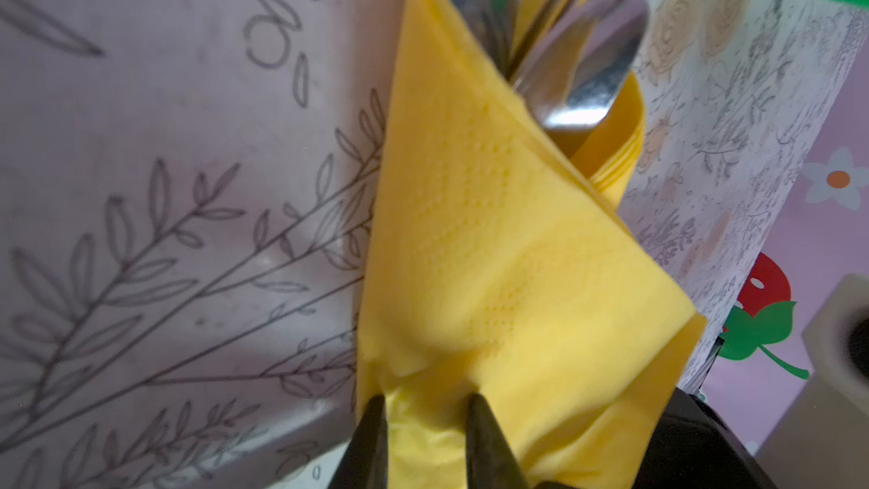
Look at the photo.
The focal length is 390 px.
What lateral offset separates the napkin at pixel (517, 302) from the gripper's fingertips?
0.8in to the right
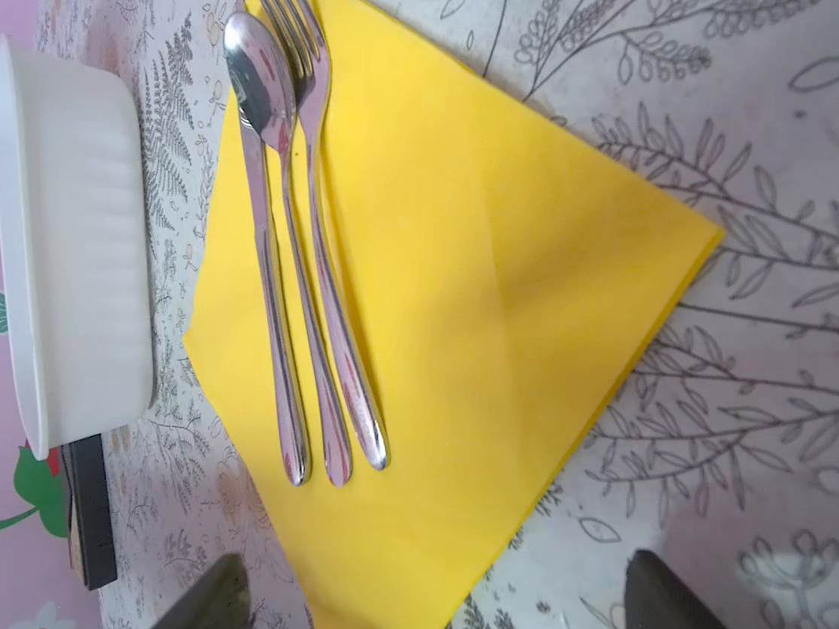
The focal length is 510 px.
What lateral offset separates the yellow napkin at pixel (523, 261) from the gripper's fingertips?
0.8in to the right
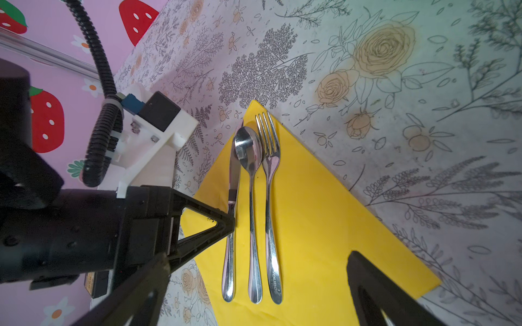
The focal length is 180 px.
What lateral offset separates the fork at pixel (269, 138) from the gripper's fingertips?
0.5in to the right
